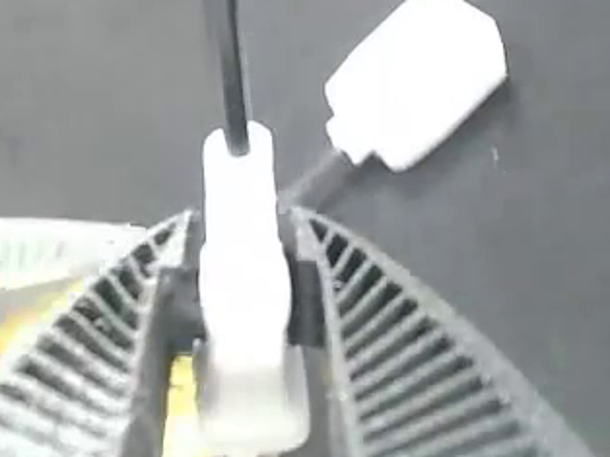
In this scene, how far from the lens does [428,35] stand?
25.4cm

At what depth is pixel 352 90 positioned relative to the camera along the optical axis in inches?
10.13

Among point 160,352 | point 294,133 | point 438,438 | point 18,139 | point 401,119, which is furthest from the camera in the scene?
point 18,139

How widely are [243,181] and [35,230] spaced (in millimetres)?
72

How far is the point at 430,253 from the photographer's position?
247mm

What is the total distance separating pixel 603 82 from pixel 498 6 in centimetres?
4.6

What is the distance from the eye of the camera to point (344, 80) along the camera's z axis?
26.0cm

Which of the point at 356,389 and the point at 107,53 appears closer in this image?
the point at 356,389

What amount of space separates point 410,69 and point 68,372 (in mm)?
177

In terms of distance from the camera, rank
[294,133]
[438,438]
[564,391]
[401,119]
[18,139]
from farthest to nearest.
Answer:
[18,139] → [294,133] → [401,119] → [564,391] → [438,438]

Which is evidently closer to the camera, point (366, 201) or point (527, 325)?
point (527, 325)

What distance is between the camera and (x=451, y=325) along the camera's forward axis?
0.338 feet

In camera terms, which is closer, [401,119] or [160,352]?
[160,352]

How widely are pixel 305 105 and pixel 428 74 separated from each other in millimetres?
49

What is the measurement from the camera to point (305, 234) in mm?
124

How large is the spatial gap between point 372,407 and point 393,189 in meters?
0.170

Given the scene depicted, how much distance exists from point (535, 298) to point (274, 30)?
0.447 ft

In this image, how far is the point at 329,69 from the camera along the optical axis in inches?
11.49

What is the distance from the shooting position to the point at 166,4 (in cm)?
33.3

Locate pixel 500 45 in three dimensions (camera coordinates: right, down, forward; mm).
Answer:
(57, -53, 254)

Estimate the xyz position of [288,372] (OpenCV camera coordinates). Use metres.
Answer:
(-0.002, 0.019, 0.122)

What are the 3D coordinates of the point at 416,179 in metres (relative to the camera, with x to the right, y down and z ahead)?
(0.033, -0.014, 0.260)

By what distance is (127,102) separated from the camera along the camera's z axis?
31.2 centimetres
